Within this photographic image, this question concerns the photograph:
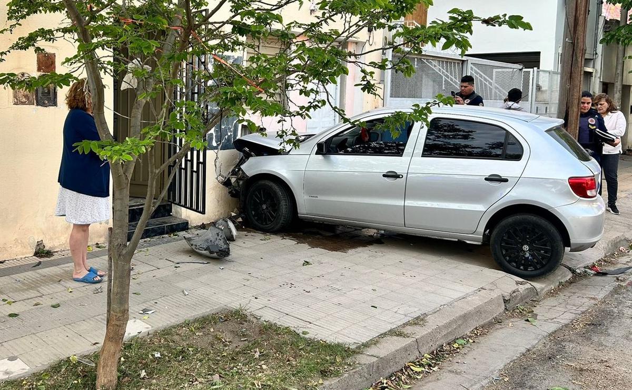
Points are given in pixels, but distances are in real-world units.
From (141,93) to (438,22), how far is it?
179cm

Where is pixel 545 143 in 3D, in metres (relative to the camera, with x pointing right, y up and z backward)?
(2.39, 0.54, -6.34)

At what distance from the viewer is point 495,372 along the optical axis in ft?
14.5

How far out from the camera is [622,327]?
5414 millimetres

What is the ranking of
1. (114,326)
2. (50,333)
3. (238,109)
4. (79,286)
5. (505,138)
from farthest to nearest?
(505,138), (79,286), (50,333), (114,326), (238,109)

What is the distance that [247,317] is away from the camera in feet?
15.8

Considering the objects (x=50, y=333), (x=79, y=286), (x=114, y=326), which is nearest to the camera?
(x=114, y=326)

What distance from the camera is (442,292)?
5.79 meters

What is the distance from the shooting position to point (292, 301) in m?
5.29

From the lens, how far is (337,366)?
4.03 m

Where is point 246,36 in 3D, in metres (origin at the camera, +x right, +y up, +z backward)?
(-0.46, 1.04, -3.99)

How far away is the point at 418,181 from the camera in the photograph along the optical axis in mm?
6781

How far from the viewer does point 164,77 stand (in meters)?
3.39

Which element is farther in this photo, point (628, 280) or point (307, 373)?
point (628, 280)

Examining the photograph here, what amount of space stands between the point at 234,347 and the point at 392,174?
3288 millimetres

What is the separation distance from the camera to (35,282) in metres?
5.58

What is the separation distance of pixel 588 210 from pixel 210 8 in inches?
200

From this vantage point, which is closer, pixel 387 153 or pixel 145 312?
pixel 145 312

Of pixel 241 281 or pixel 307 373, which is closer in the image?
pixel 307 373

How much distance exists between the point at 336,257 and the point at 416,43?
3622mm

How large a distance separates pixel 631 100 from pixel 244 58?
64.0 ft

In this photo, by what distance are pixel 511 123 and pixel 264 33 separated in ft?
11.8

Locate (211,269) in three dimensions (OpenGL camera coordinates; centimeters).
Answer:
(-106, -76, -618)
